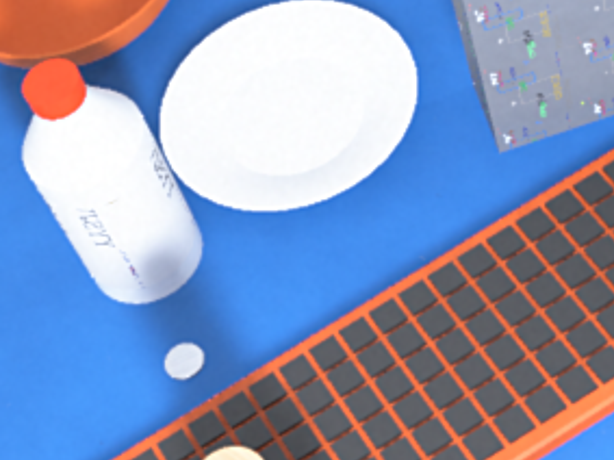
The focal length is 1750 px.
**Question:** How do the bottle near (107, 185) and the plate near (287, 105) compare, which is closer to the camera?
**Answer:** The bottle.

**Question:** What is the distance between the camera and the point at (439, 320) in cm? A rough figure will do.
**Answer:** 93 cm.

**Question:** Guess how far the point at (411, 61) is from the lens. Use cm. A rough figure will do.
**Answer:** 103 cm.

